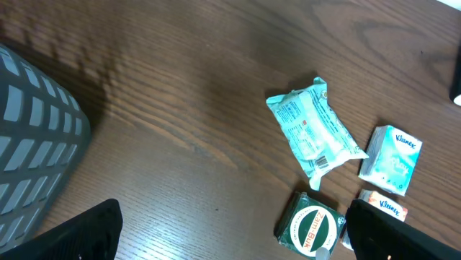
* **sideways and up-down gripper shift to the dark green Zam-Buk tin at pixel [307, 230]:** 0.087 m right, then 0.148 m down.
* **the printed barcode at pixel [320, 162] lateral side relative to the gripper:** Right.
* **end effector to the printed barcode at pixel [320, 162] axial:** 0.158 m.
* **the Kleenex pack at pixel [394, 147] or the pale green wipes packet nearest fingertips:** The pale green wipes packet.
* **TCP lateral offset to the grey basket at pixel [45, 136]:** 0.145 m left.
